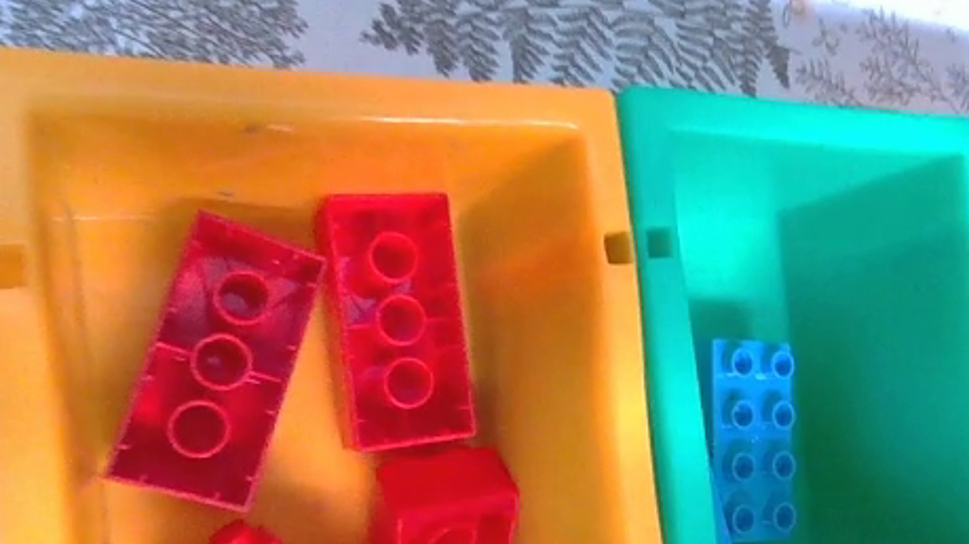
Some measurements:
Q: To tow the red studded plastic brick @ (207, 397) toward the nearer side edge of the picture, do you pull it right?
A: No.
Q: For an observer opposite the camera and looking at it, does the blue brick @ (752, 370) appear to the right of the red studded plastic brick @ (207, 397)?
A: No.
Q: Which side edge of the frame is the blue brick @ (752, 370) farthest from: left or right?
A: Left.
